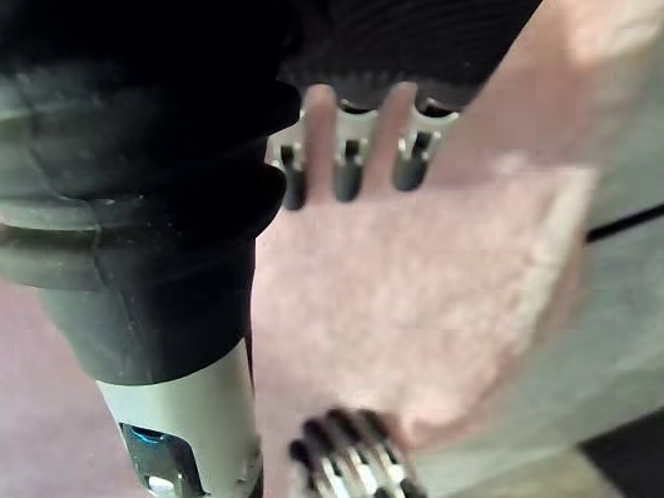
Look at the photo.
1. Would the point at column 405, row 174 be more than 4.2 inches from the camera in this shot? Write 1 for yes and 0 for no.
1
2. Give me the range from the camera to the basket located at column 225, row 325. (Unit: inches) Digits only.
No basket in this image
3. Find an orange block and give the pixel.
Not found
